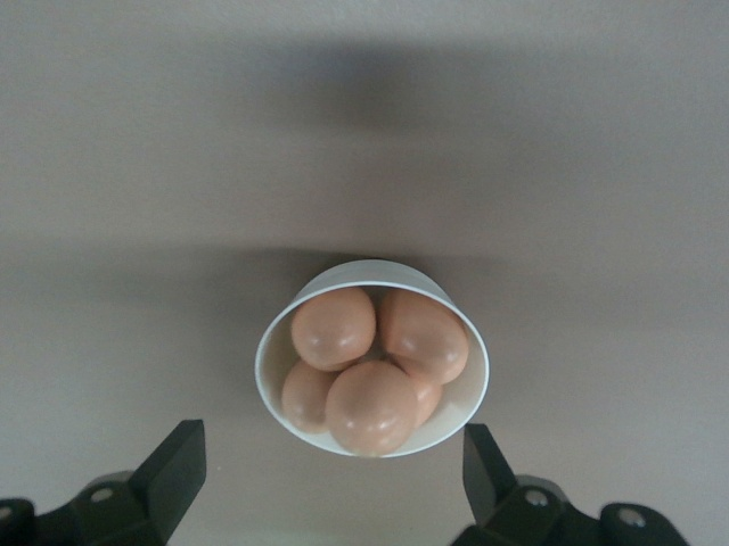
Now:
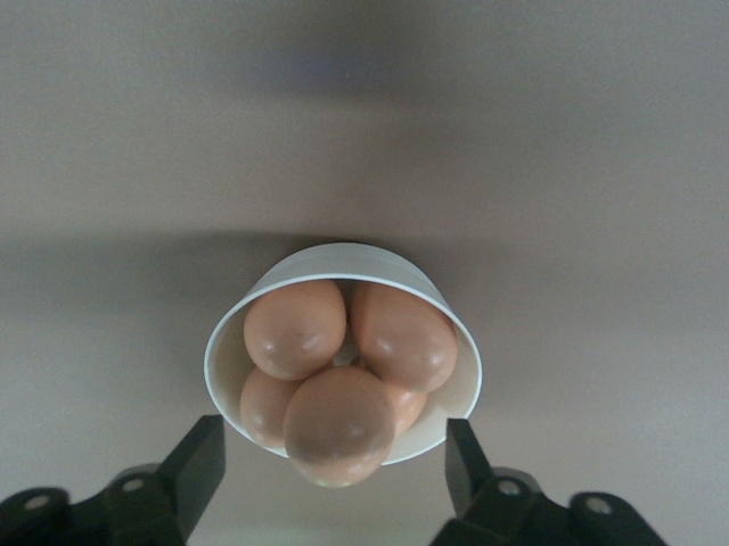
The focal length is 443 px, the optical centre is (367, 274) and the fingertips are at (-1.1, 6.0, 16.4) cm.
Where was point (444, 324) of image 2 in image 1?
[458, 326]
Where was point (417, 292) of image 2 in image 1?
[434, 297]
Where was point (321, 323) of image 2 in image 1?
[356, 323]
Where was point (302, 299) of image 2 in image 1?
[340, 303]
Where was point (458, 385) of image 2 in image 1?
[468, 382]
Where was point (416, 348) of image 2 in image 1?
[434, 346]
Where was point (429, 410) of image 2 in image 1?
[444, 405]
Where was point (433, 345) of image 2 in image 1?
[448, 343]
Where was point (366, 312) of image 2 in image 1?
[392, 316]
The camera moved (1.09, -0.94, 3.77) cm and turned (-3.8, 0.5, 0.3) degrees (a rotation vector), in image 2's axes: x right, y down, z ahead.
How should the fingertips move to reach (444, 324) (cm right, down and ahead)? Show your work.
Match in image 1: (458, 326)
Lens distortion: small
Corrected for the turn = (458, 326) rotated by (3.8, -0.5, -0.3) degrees = (454, 296)
Disparity in y = 296 - 324 = -28 px
Pixels from centre = 296 - 274 = 22 px
Depth = (focal length × move down - pixels from centre × move ahead) / disparity = (443 × (-0.94) - 22 × 3.77) / (-28) = (-416.42 - 82.94) / (-28) = -499.36 / (-28) = 17.8 cm
Right of the camera = (x - centre x) × depth / focal length = (444 - 367) × 17.8 / 443 = 3.1 cm
Down from the camera = (y - centre y) × depth / focal length = (324 - 274) × 17.8 / 443 = 2.0 cm
From the fingertips = (right, down, depth) - fingertips = (3.1, 2.0, 17.8) - (-1.1, 6.0, 16.4) = (4.2, -4.0, 1.4) cm
Between the fingers? no
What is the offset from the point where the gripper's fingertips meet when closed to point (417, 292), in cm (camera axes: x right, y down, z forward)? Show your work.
Match in image 1: (434, 297)
Lens distortion: small
Corrected for the turn = (434, 297) rotated by (3.8, -0.5, -0.3) degrees = (430, 267)
Disparity in y = 267 - 292 = -25 px
Pixels from centre = 267 - 274 = -7 px
Depth = (focal length × move down - pixels from centre × move ahead) / disparity = (443 × (-0.94) - (-7) × 3.77) / (-25) = (-416.42 - (-26.39)) / (-25) = -390.03 / (-25) = 15.6 cm
Right of the camera = (x - centre x) × depth / focal length = (417 - 367) × 15.6 / 443 = 1.8 cm
Down from the camera = (y - centre y) × depth / focal length = (292 - 274) × 15.6 / 443 = 0.6 cm
From the fingertips = (right, down, depth) - fingertips = (1.8, 0.6, 15.6) - (-1.1, 6.0, 16.4) = (2.9, -5.4, -0.8) cm
Between the fingers? no
